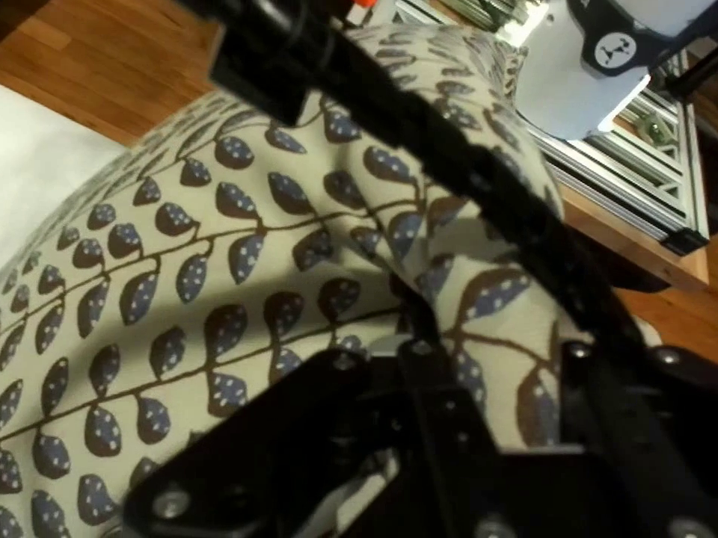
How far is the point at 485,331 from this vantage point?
0.144 metres

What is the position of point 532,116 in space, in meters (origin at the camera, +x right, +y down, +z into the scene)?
(0.208, -0.182, 0.658)

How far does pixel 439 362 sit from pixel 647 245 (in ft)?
2.119

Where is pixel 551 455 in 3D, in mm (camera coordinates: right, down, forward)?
(33, 32, 96)

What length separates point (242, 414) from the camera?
0.339 feet

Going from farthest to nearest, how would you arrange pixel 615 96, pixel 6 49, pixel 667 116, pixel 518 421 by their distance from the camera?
pixel 6 49, pixel 667 116, pixel 615 96, pixel 518 421

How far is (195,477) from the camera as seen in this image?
0.087m

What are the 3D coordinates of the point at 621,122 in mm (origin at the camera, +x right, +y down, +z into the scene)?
(354, -198, 743)

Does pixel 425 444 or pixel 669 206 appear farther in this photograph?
pixel 669 206

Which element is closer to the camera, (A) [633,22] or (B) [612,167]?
(A) [633,22]

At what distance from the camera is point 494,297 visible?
0.150m

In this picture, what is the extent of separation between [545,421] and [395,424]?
33mm

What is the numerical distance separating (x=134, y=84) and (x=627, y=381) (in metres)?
1.543

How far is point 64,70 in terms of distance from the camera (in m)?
1.356

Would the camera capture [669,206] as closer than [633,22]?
No

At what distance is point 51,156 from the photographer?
682 mm

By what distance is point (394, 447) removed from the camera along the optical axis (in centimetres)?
12.6

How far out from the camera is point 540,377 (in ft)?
0.389

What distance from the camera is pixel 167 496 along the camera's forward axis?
0.083 metres

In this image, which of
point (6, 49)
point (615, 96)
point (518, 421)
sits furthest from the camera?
point (6, 49)

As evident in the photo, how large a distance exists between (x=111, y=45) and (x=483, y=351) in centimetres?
161.1

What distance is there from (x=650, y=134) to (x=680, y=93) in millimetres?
133

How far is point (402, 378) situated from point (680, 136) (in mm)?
824
